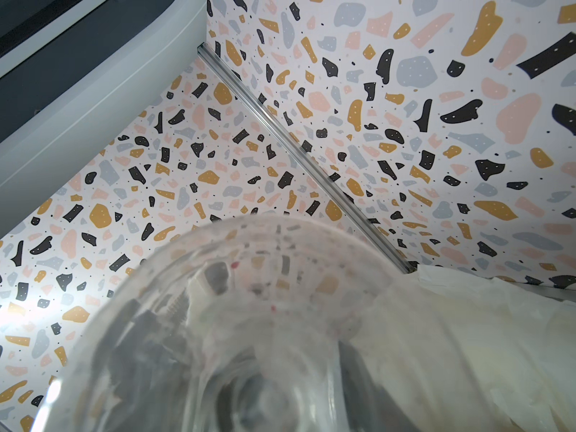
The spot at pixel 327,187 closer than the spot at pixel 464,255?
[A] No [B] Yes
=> [A] No
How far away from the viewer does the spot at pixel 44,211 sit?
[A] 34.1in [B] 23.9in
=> [B] 23.9in
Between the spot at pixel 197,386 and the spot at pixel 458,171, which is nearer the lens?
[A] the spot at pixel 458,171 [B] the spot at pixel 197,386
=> [B] the spot at pixel 197,386
